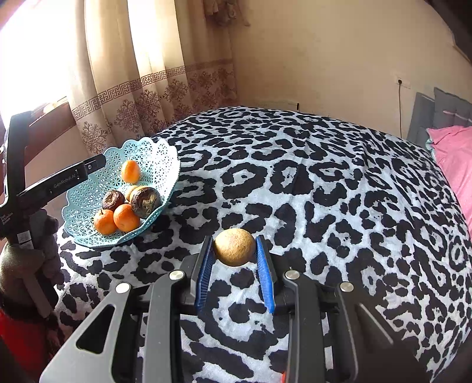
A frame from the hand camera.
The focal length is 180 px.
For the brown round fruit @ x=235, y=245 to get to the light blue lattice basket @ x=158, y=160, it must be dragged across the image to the left.
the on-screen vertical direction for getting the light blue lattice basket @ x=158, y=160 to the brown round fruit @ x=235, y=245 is down
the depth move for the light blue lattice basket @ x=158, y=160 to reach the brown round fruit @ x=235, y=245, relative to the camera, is closer
